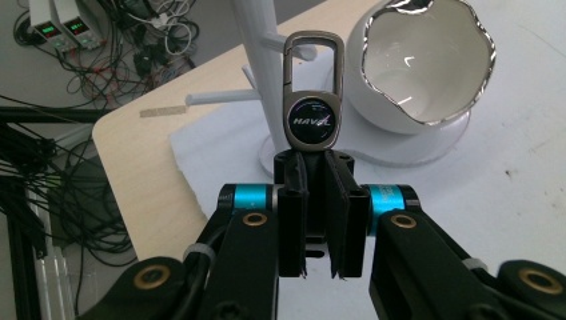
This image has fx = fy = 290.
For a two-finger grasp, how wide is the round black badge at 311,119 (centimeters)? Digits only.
1.9
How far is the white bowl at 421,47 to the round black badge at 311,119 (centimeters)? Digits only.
26.4
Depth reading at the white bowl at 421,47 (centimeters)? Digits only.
31.8
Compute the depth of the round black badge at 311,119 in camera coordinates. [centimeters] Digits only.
12.1
